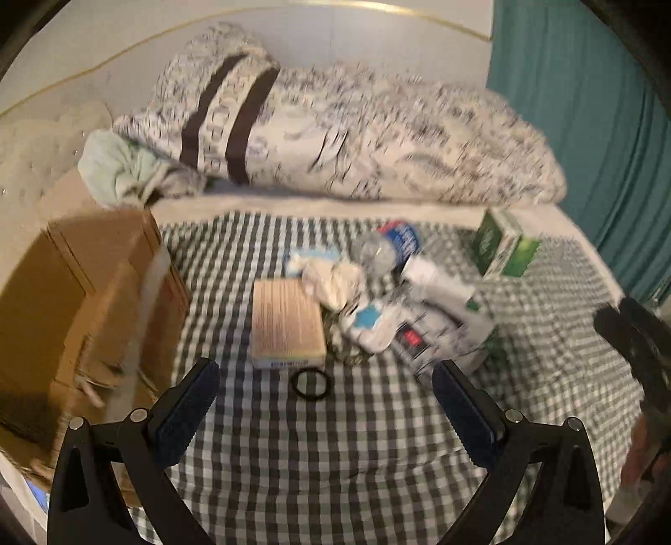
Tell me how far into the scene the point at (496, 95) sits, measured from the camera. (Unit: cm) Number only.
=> 55.4
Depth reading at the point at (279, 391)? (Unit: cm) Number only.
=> 24.1
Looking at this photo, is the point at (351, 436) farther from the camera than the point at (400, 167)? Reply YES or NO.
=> NO
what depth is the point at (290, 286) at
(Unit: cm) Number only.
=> 29.6
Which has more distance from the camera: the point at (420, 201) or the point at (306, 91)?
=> point at (420, 201)
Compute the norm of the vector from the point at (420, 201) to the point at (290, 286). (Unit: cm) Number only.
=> 34.1
